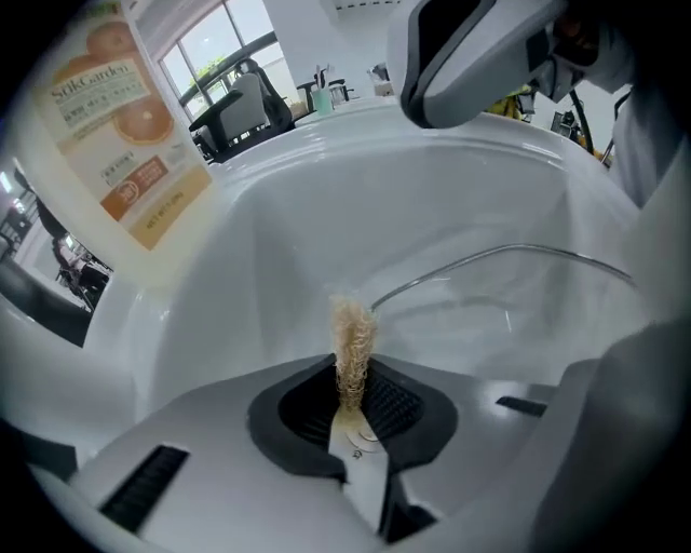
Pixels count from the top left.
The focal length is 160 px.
[INFO] the white sink @ (324, 205) camera distance: 13.9 cm.
[INFO] depth offset the point at (281, 269) relative to the point at (208, 339): 7.0 cm.
[INFO] the point at (364, 137) depth: 11.1 cm.
[INFO] the point at (471, 286) observed depth: 15.8 cm.
[INFO] the point at (408, 190) z-depth: 12.5 cm.
[INFO] Distance (the white sink @ (324, 205), the point at (281, 269)): 7.1 cm.
[INFO] camera-to-point at (321, 365) distance: 8.4 cm.
[INFO] depth of the point at (230, 346): 8.9 cm.
